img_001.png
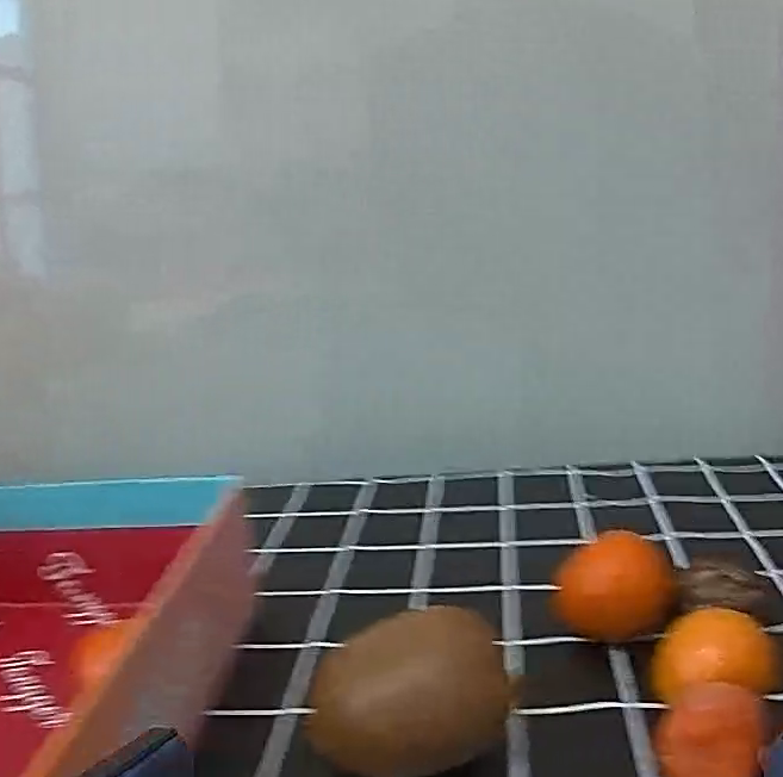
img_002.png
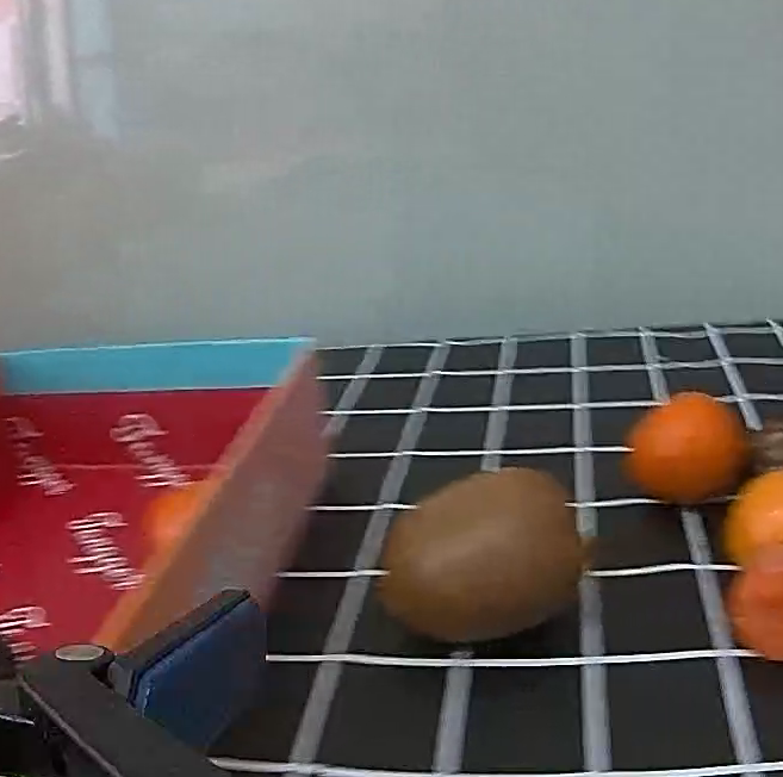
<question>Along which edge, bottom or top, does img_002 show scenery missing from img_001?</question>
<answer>bottom</answer>
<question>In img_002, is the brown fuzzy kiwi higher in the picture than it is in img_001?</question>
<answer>yes</answer>
